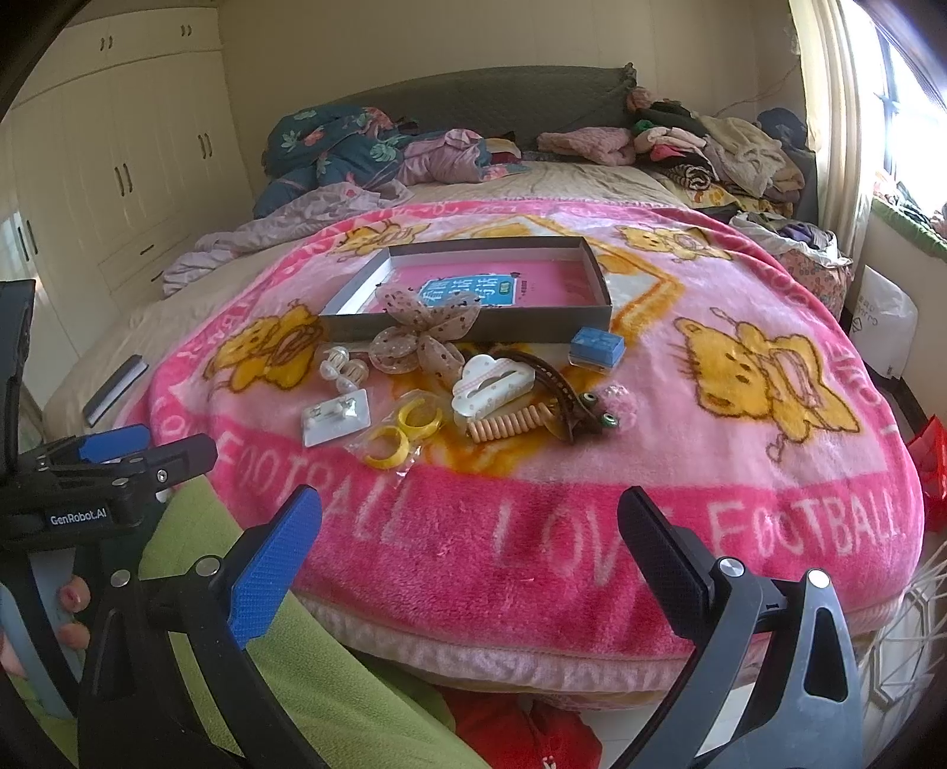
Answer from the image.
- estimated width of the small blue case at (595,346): 2 in
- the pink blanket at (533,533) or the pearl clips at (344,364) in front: the pink blanket
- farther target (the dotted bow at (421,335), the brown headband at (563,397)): the dotted bow
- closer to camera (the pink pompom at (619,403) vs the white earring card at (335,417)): the pink pompom
